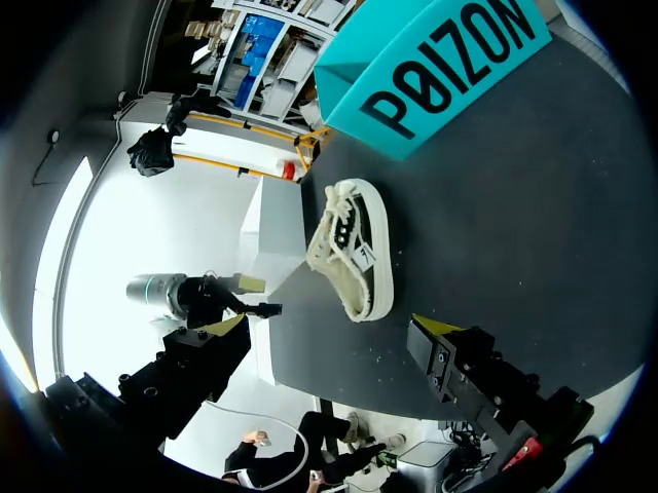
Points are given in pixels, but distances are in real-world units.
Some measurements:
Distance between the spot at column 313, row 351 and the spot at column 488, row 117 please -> 59.8 cm
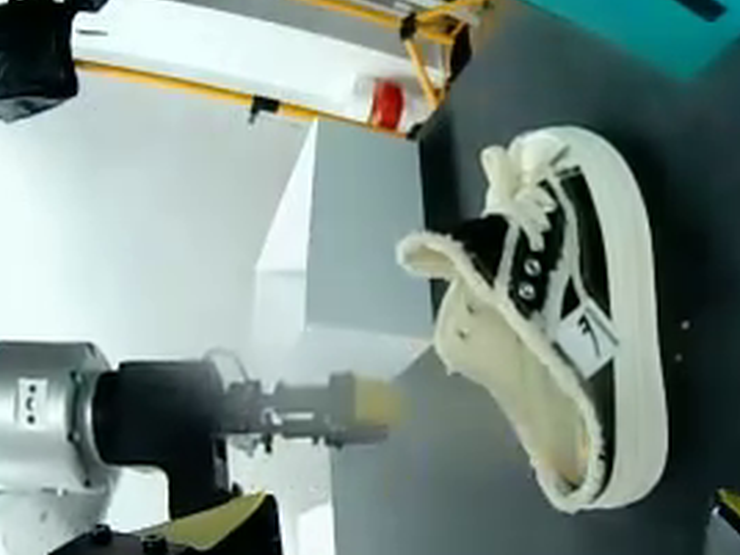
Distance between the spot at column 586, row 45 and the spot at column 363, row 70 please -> 214.4 cm
